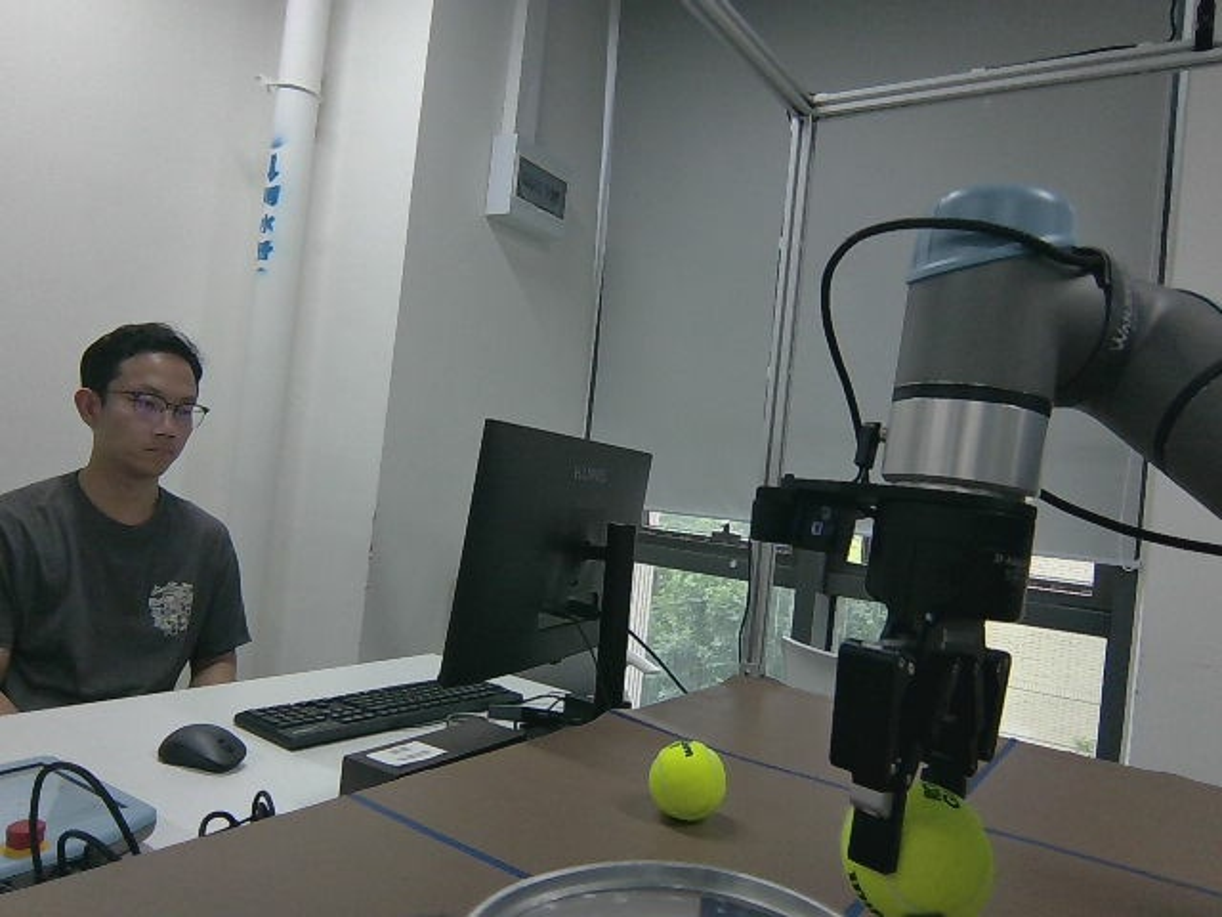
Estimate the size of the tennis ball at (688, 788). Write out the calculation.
Real size ≈ 6.6 cm
Edges: (688, 740), (688, 820)
Size in pixels = 820 - 740 = 80 px
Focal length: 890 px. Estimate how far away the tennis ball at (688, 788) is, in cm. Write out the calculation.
Depth = focal length · real size / size in pixels = 890 · 6.6 / 80 = 73.4 cm
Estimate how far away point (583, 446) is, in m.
1.22
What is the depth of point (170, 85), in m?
2.41
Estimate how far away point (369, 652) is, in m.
2.34
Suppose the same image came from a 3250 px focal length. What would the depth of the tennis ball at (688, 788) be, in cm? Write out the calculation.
Depth = focal length · real size / size in pixels = 3250 · 6.6 / 80 = 268.1 cm
